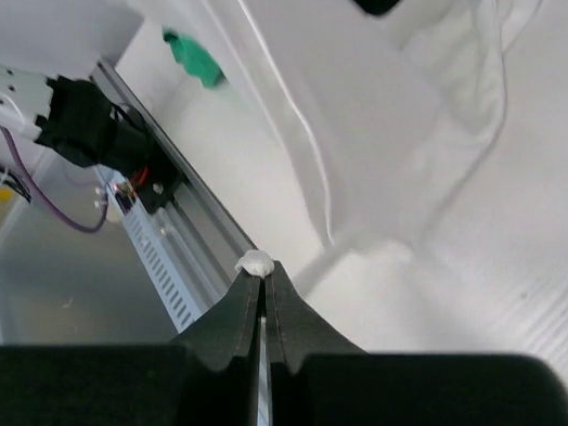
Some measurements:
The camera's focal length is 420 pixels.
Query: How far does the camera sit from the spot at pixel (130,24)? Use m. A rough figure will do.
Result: About 0.76 meters
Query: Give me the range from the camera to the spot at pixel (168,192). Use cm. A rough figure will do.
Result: About 52 centimeters
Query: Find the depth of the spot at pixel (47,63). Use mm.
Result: About 727 millimeters
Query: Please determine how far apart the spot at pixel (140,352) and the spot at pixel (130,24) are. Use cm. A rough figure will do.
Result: About 85 centimeters
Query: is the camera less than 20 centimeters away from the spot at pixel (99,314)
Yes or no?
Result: No
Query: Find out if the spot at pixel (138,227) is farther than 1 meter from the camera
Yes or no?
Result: No
